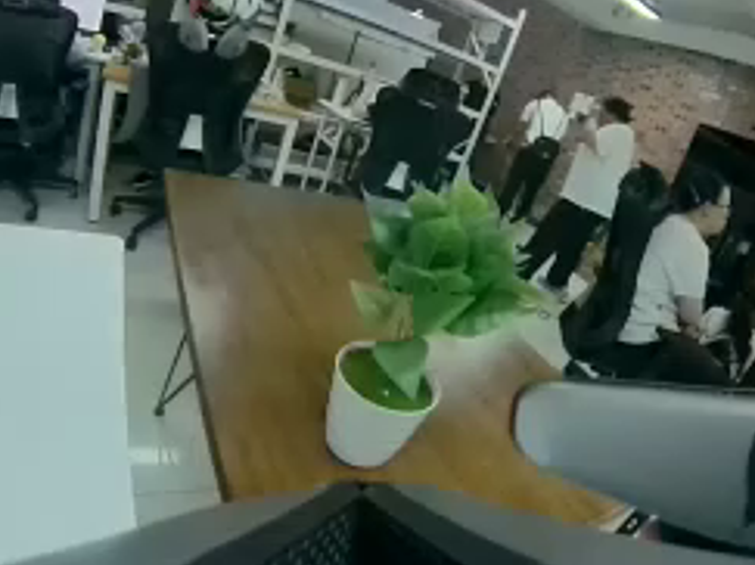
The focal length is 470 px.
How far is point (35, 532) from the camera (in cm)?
26.0
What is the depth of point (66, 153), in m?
2.337
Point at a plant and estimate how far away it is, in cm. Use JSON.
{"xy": [442, 259], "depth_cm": 38.8}
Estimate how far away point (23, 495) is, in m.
0.279
